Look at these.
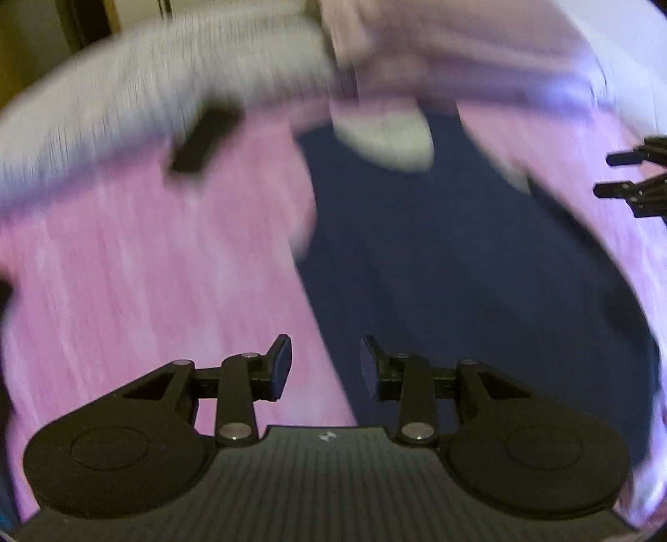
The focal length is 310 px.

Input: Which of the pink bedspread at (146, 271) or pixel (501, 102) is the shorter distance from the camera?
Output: pink bedspread at (146, 271)
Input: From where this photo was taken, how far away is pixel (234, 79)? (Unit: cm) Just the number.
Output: 47.2
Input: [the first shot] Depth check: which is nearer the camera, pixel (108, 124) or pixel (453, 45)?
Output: pixel (108, 124)
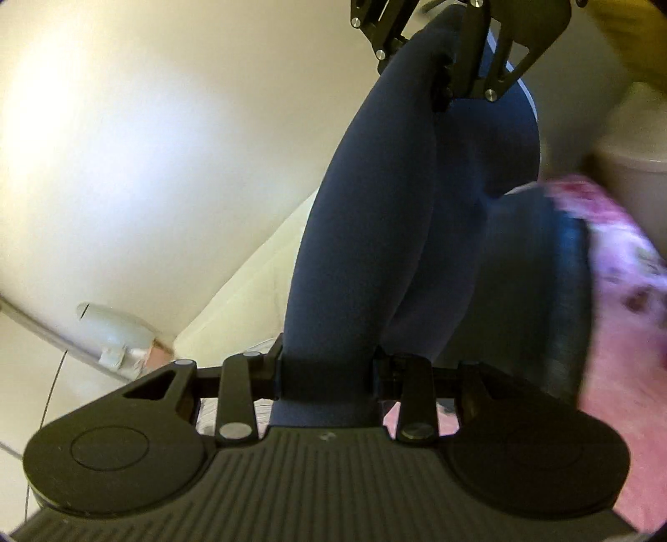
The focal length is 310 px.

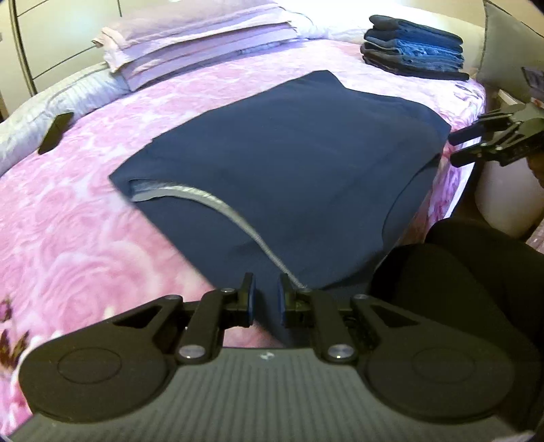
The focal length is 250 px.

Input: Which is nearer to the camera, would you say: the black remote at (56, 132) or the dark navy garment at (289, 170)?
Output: dark navy garment
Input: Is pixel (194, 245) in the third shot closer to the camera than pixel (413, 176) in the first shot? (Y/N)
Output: Y
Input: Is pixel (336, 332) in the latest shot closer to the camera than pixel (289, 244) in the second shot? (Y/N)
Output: Y
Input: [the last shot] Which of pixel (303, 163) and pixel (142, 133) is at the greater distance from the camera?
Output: pixel (142, 133)
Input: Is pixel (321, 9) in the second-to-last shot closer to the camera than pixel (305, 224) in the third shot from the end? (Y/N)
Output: N
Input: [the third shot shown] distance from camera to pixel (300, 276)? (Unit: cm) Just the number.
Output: 18.3
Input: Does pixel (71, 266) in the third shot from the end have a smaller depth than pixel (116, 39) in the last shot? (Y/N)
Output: Y
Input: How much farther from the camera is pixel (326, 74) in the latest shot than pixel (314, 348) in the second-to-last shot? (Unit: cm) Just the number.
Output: 33.0
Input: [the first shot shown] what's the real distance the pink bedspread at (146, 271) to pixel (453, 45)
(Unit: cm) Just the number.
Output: 66.5
